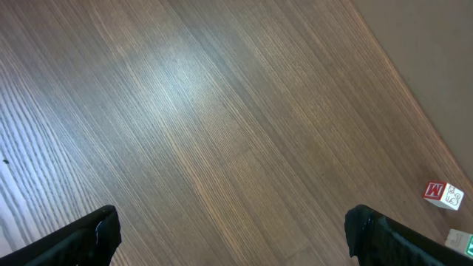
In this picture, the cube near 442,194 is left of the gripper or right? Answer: Right.
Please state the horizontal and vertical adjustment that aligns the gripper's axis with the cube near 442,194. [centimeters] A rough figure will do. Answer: Right: 30 centimetres / down: 16 centimetres.
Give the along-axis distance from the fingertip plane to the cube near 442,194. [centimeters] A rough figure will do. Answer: 20 centimetres.
